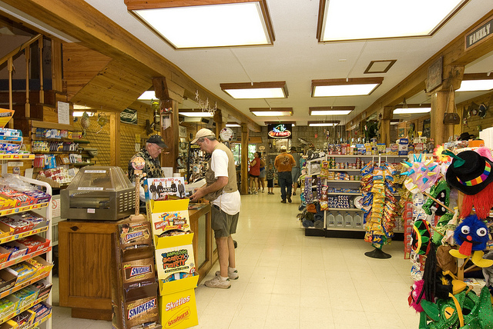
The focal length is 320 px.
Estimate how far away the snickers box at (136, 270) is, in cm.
260.9
